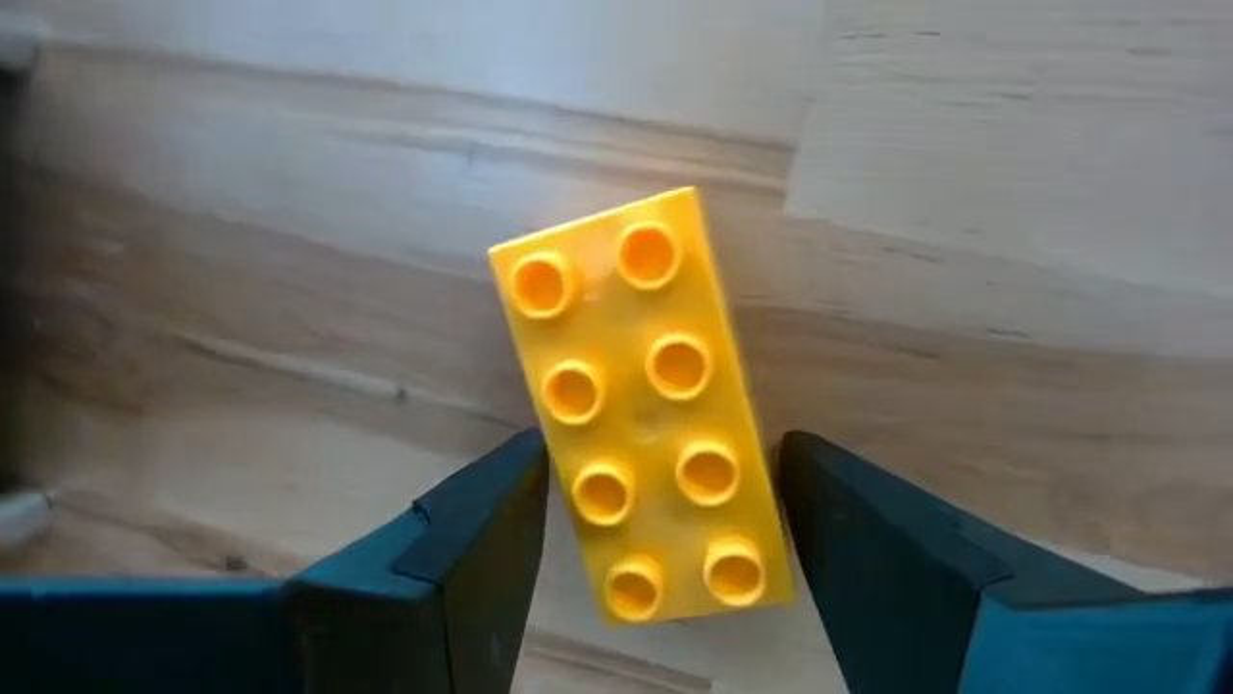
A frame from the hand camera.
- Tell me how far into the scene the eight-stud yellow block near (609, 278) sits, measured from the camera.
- That's 8.8 cm.
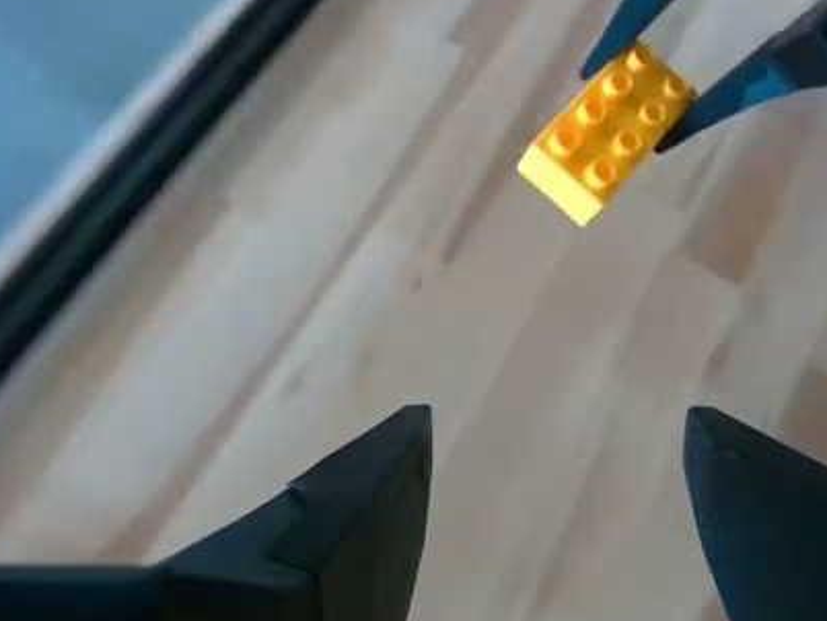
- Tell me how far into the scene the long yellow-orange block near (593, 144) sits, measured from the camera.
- That's 21.4 cm.
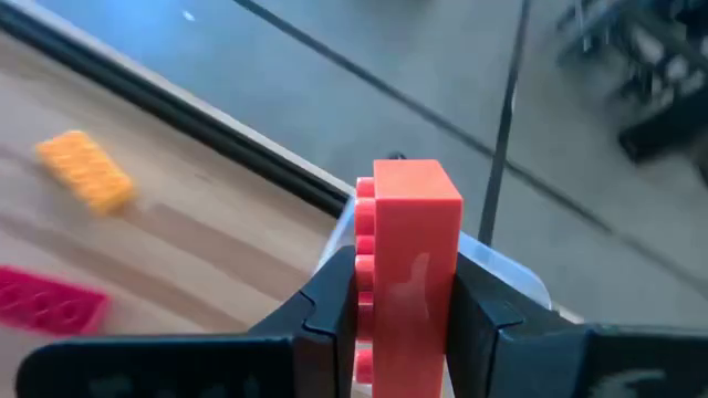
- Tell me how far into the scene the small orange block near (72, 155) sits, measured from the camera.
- That's 26.9 cm.
